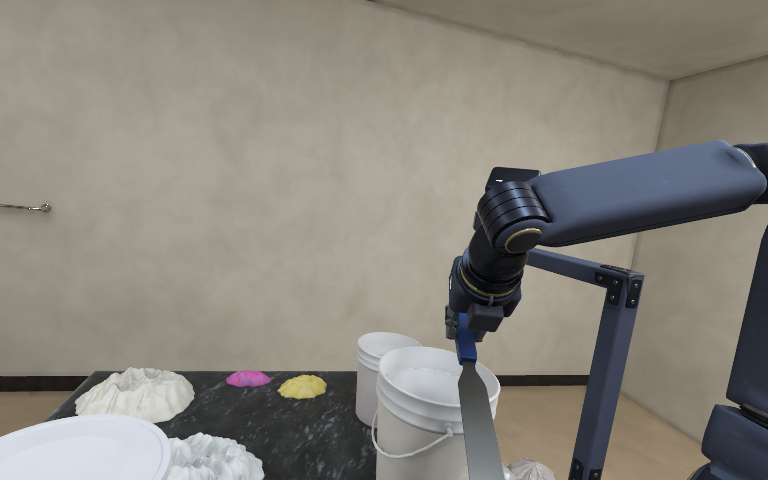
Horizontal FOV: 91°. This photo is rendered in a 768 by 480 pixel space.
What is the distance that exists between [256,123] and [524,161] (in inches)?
73.49

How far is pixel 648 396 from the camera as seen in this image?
290.9 centimetres

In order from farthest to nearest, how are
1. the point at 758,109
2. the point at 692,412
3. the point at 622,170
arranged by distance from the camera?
the point at 692,412, the point at 758,109, the point at 622,170

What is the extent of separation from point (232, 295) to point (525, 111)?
93.33 inches

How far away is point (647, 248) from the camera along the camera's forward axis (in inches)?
119.22

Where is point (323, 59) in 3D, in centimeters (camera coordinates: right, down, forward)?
(-37.2, -110.9, 232.6)

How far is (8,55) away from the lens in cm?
194.9

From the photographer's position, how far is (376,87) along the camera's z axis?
2429 millimetres

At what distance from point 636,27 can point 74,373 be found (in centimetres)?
391.8

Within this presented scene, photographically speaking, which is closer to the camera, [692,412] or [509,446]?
[509,446]

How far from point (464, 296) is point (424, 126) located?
2.303 meters

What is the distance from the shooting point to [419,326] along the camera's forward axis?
2760mm

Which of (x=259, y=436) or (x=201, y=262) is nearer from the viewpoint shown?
(x=259, y=436)

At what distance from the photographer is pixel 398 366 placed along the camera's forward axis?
72.4 centimetres

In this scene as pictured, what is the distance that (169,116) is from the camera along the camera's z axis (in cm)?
216.8

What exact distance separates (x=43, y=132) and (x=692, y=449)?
14.209 feet

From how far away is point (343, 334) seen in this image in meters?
2.625

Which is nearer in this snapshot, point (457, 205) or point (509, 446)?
point (509, 446)

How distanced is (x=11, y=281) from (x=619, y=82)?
417.7 cm

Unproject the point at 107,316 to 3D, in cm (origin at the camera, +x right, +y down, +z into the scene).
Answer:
(-164.0, 45.4, 224.5)

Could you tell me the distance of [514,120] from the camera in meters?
2.700

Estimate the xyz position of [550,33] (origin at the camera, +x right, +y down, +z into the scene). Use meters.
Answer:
(1.081, -1.341, 2.457)

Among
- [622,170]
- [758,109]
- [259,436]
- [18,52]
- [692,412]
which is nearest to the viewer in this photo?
[622,170]
